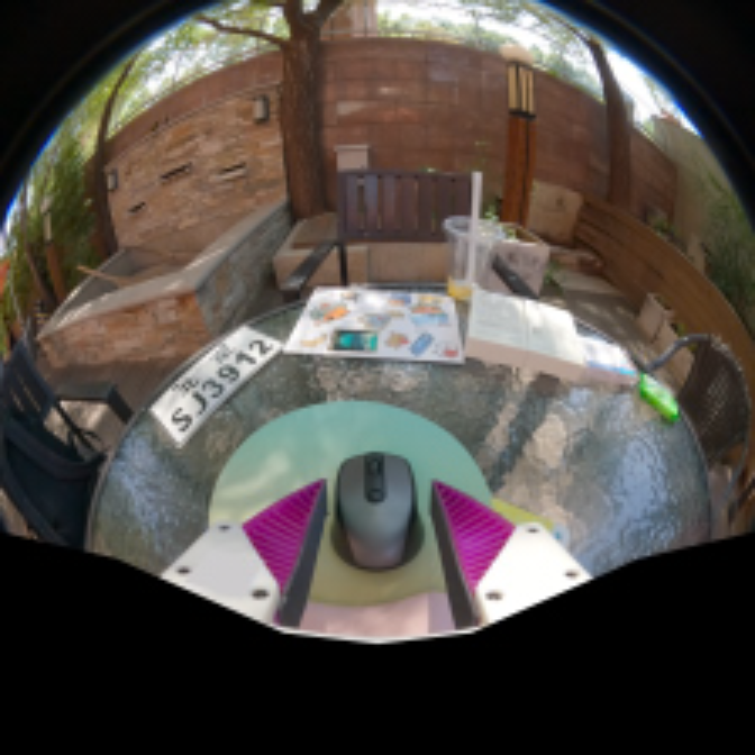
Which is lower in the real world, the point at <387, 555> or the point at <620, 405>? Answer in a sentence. It's the point at <620, 405>.
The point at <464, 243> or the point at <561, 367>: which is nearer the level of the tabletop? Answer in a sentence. It's the point at <561, 367>.
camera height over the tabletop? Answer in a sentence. It's 22.4 cm up.
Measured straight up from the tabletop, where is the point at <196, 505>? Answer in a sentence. It's 0.0 cm up.
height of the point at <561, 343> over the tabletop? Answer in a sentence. It's 2.5 cm up.
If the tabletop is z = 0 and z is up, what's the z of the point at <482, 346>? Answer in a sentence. Its height is 1.8 cm.
